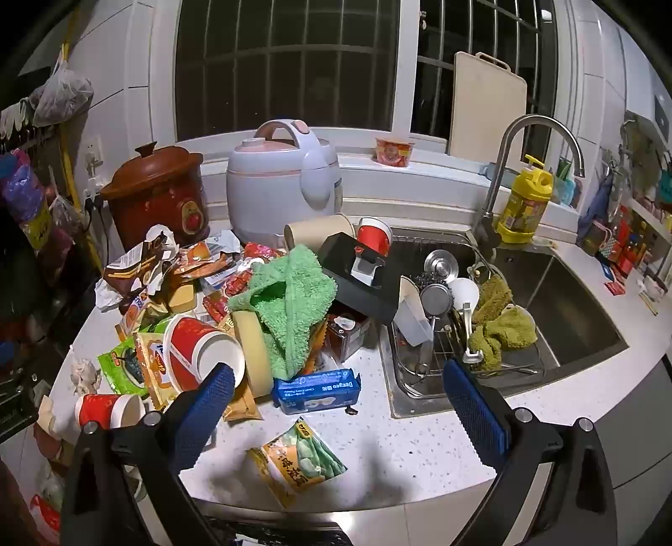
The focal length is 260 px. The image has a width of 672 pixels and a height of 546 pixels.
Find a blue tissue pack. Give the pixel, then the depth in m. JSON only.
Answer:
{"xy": [317, 391], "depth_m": 0.227}

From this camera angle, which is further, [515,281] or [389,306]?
[515,281]

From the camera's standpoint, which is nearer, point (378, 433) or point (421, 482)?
point (421, 482)

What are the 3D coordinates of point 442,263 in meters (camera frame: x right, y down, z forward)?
(0.231, -0.063, 0.537)

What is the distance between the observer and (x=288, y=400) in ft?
0.724

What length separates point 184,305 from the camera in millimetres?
335

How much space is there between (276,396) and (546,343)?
782 millimetres

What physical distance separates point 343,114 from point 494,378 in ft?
2.686

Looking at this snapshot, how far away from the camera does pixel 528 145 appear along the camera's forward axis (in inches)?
27.69

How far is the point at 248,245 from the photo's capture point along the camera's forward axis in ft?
1.174

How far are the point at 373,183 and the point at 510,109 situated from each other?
22.11 inches

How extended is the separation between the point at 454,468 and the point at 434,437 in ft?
0.139

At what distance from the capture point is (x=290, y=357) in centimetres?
21.3

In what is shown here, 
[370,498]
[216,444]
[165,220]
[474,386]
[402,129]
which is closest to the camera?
[474,386]

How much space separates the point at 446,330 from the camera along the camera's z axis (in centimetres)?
44.4

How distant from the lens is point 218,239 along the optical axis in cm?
37.7

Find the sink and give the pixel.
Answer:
(559,303)

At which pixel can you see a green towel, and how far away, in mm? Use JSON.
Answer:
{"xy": [290, 303], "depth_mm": 231}

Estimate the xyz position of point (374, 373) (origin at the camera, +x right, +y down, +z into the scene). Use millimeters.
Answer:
(43, 96, 290)

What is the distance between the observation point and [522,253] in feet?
1.869

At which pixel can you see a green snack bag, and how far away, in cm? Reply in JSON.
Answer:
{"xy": [300, 462], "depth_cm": 19.1}
